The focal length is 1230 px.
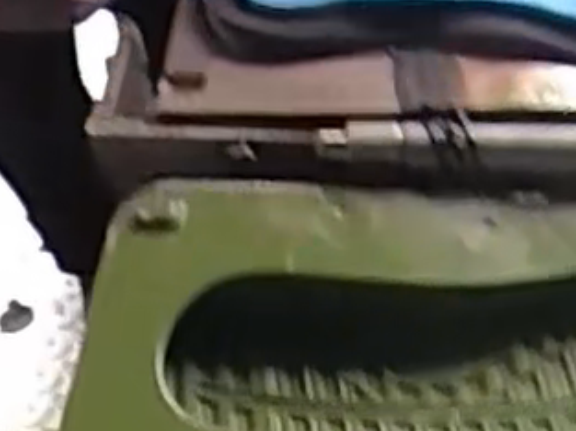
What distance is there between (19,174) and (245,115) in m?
0.837

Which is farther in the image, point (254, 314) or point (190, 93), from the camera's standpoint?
point (190, 93)

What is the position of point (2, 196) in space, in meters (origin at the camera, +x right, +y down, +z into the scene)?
(-0.366, -0.027, 1.659)

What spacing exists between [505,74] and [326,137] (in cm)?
9.3

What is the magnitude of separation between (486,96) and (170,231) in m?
0.162

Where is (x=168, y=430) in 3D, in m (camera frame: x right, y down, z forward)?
(-0.047, 0.086, 0.512)

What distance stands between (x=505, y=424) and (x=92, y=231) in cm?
96.4

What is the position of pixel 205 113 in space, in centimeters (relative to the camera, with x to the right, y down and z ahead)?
(-4.1, -5.1, 62.1)

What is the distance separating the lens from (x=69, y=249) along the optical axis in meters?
1.486

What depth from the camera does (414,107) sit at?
1.935 ft

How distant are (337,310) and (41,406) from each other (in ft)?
3.305

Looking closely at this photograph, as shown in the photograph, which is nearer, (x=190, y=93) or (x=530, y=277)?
(x=530, y=277)

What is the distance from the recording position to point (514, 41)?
0.599m

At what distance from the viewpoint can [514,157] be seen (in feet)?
1.898

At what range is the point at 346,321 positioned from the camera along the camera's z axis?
1.828ft

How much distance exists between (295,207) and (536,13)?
0.156 meters

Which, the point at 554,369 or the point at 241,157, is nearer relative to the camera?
the point at 554,369

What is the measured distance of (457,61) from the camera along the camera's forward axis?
0.599 metres

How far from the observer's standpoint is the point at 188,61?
640 millimetres

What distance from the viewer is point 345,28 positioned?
24.36 inches

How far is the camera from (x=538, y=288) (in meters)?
0.549
